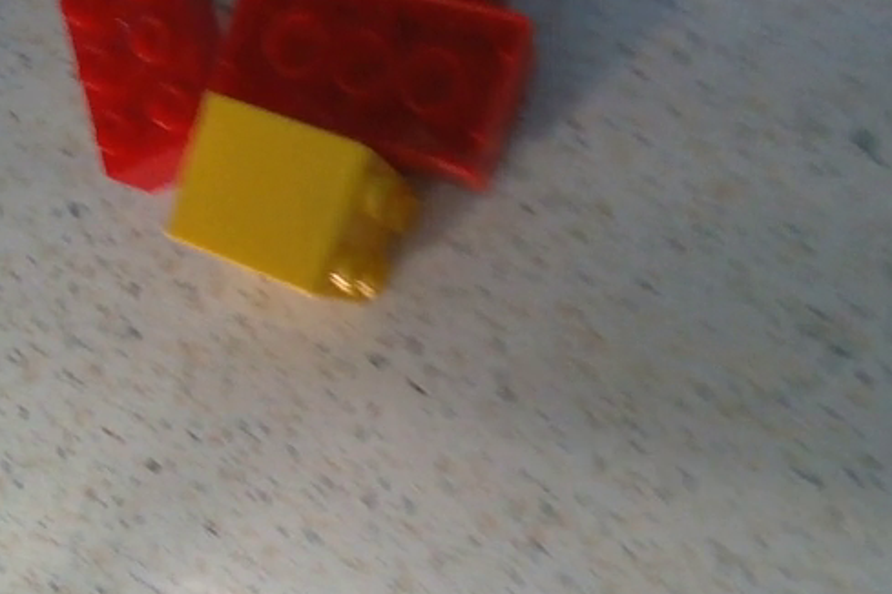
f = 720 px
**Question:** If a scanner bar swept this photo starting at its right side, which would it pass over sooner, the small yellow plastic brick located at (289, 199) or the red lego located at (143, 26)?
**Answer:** The small yellow plastic brick

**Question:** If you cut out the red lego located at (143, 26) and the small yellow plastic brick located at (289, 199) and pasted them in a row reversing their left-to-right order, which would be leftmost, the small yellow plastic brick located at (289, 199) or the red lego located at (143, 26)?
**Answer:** The small yellow plastic brick

